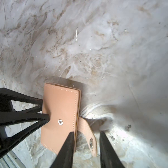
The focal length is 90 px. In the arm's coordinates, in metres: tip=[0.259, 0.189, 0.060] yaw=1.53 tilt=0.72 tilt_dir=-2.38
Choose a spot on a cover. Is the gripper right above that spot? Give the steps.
Cover: at (60, 110)
Where the gripper would land: (103, 121)
Offset right in the picture ~ -0.065 m
Offset up in the picture ~ 0.010 m
Picture right, in the arm's axes = (cos(yaw), sin(yaw)) = (cos(1.53), sin(1.53)) = (0.041, 0.999)
Picture up, in the arm's axes = (-sin(yaw), cos(yaw)) = (-0.999, 0.041)
Move = offset right * picture right + offset up * picture up = -0.065 * (0.041, 0.999) + 0.010 * (-0.999, 0.041) = (-0.013, -0.065) m
Target = tip + move = (0.259, 0.189) + (-0.013, -0.065) = (0.246, 0.124) m
Distance to move = sqrt((-0.013)**2 + (-0.065)**2) = 0.066 m
Lined up (within 0.02 m)? 0.066 >= 0.02, so no
